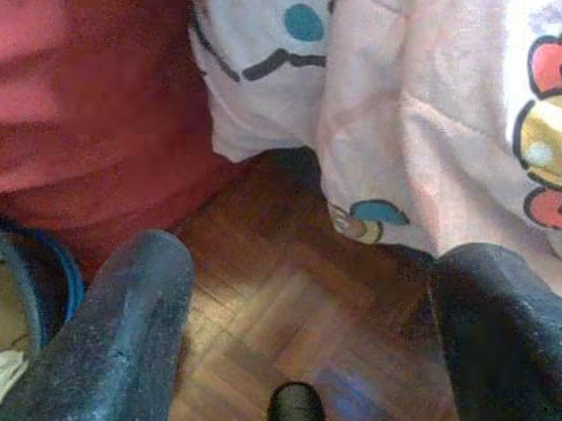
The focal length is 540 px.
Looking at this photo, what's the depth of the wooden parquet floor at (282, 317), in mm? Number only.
672
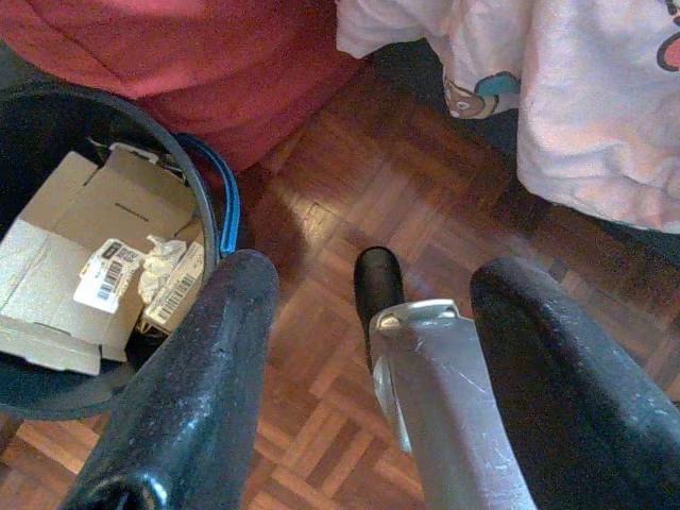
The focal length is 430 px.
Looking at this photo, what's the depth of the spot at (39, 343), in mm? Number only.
413
